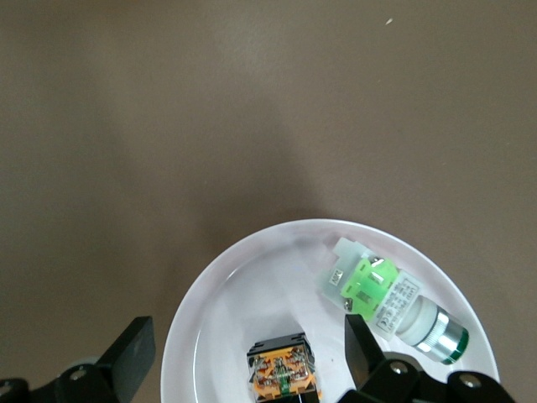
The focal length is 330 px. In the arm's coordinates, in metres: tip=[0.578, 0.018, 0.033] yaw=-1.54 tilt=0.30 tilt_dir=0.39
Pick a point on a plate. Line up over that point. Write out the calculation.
Plate: at (256, 294)
Spot straight below the gripper: (259, 308)
Gap right in the image ≈ -0.002 m
Gap up in the image ≈ 0.009 m
Image right, in the arm's axes = (cos(yaw), sin(yaw)) = (cos(-1.54), sin(-1.54)) = (0.031, -1.000)
Image up, in the arm's axes = (-sin(yaw), cos(yaw)) = (1.000, 0.031)
Move = gap right × image right + gap up × image up = -0.002 × (0.031, -1.000) + 0.009 × (1.000, 0.031) = (0.009, 0.002) m
New position = tip + move = (0.578, 0.018) + (0.009, 0.002) = (0.587, 0.020) m
Distance to move = √(0.009² + 0.002²) = 0.009 m
Lined up before moving (within 0.02 m)? 0.009 < 0.02, so yes
